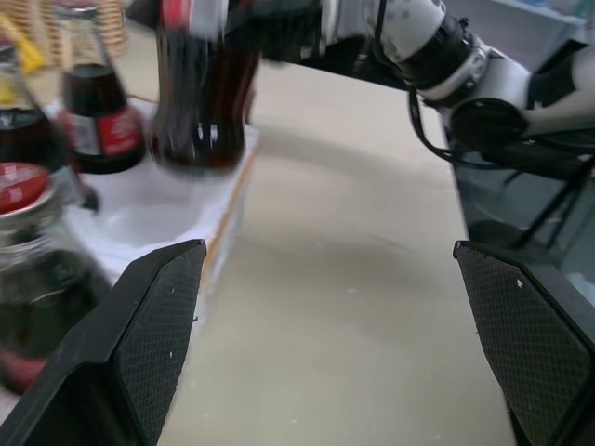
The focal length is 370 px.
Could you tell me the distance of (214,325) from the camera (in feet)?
0.95

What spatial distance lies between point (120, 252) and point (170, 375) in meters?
0.16

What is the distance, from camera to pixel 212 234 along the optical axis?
0.23m

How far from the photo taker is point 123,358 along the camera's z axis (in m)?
0.06

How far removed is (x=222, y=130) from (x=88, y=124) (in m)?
0.13

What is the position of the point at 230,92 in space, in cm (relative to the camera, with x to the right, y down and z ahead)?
(-3.6, -7.3, 20.2)

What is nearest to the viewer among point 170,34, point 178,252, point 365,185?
point 178,252

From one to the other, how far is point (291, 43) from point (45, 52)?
0.47 metres

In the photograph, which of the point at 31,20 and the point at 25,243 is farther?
the point at 31,20

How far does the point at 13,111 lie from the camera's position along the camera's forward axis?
20.0 centimetres

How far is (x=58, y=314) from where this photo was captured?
0.14 m

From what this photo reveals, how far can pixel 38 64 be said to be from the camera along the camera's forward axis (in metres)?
0.49

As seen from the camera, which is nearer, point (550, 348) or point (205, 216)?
point (550, 348)

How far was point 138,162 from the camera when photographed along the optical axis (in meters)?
0.31

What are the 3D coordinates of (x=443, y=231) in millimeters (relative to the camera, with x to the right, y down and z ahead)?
(172, 8, 427)

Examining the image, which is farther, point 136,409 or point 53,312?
point 53,312

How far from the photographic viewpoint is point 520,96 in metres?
0.32

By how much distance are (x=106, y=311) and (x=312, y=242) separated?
0.31 m

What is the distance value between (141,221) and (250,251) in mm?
117

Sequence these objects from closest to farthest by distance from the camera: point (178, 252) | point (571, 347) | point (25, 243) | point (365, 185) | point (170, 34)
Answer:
point (571, 347), point (178, 252), point (25, 243), point (170, 34), point (365, 185)

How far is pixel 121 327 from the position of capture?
2.37 inches

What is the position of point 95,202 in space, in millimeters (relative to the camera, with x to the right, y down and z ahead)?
(-146, -17, 265)

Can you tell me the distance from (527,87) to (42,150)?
37.9cm
